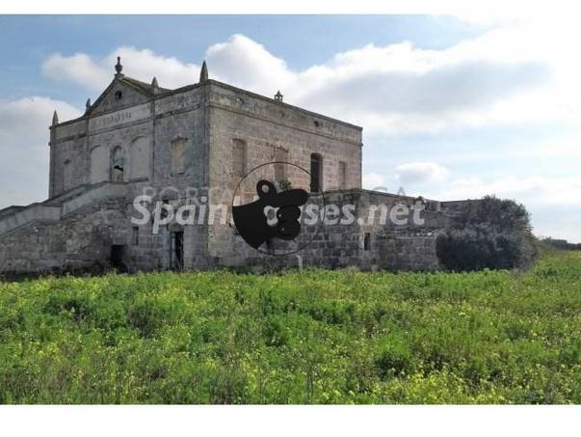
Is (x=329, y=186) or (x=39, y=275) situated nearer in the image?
(x=39, y=275)

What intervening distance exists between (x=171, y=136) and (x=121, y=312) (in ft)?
42.3

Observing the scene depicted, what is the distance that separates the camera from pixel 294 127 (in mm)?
23842

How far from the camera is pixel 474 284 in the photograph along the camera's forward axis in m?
13.1

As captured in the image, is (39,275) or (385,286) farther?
(39,275)

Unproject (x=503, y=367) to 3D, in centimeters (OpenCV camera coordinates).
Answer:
(256, 179, 650)

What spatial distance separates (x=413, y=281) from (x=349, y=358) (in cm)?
662

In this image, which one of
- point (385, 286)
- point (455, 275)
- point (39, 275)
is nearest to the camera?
point (385, 286)

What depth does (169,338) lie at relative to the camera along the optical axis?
8.00m

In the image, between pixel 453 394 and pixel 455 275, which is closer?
pixel 453 394

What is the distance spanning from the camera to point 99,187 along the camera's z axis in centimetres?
2184

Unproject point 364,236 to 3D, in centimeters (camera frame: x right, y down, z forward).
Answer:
(261, 64, 1885)

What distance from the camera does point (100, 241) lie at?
850 inches

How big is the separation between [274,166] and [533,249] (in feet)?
35.2

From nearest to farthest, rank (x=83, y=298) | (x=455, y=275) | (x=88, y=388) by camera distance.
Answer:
(x=88, y=388)
(x=83, y=298)
(x=455, y=275)

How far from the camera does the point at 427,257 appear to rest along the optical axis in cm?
1879

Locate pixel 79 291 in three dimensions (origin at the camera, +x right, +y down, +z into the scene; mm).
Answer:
(-4450, 1543, 11130)

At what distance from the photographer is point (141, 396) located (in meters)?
5.63

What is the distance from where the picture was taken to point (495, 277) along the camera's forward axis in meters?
14.3

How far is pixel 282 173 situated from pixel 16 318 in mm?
15474

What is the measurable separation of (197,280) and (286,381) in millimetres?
7900

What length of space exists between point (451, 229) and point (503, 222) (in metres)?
2.72

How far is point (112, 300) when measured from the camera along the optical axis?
10.3 meters
